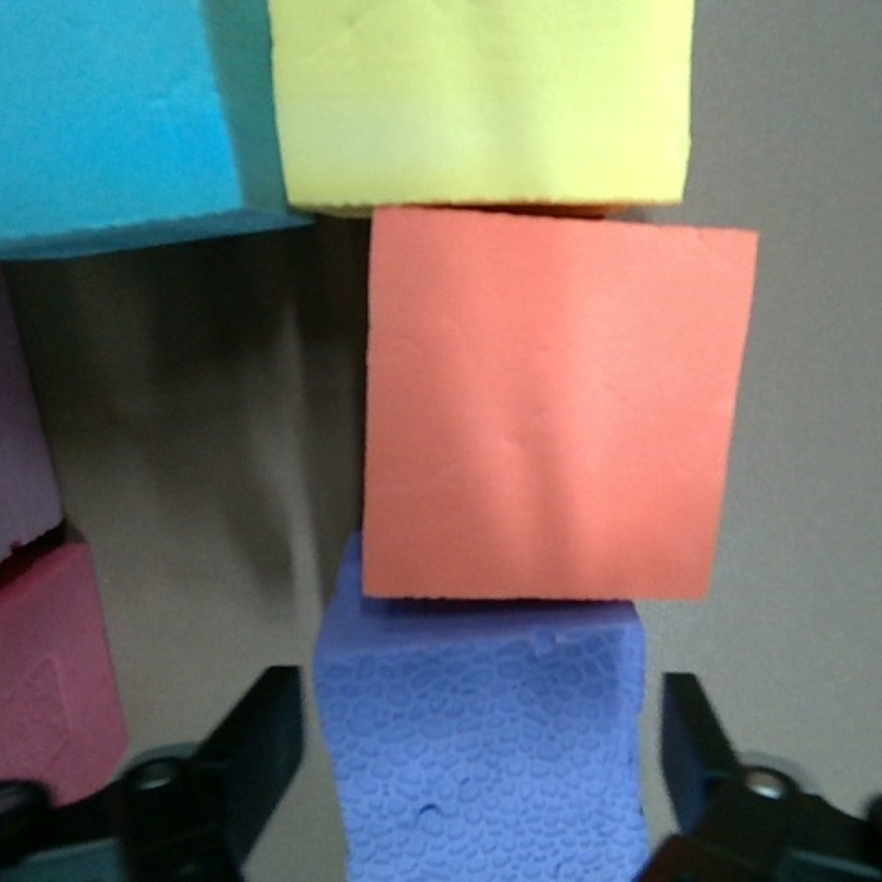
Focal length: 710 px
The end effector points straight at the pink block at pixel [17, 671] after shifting 9.2 cm to the left and 2.0 cm up.
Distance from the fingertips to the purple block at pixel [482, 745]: 4.0 cm.
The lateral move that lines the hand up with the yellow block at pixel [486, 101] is 0.5 cm to the right.
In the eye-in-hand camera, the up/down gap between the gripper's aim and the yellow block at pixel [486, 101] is 11.6 cm up.
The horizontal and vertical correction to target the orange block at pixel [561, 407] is 1.6 cm to the right and 7.3 cm up.
